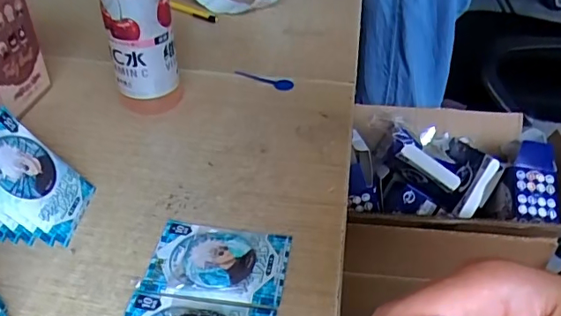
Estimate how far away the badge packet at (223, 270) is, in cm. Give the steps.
Opposite edges: (152, 256), (286, 274)
Real size parallel to the image plane ≈ 10.5 cm
Size in the image = sqrt((286 - 152)^2 + (274 - 256)^2) = 135 px
Focal length ≈ 500 px
Distance = focal length * real size / size in the image = 500 * 10.5 / 135 = 38.9 cm
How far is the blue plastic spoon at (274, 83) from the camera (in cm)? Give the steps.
Opposite edges: (235, 73), (293, 83)
Real size parallel to the image plane ≈ 7.0 cm
Size in the image = sqrt((293 - 235)^2 + (83 - 73)^2) = 59 px
Distance = focal length * real size / size in the image = 500 * 7.0 / 59 = 59.3 cm
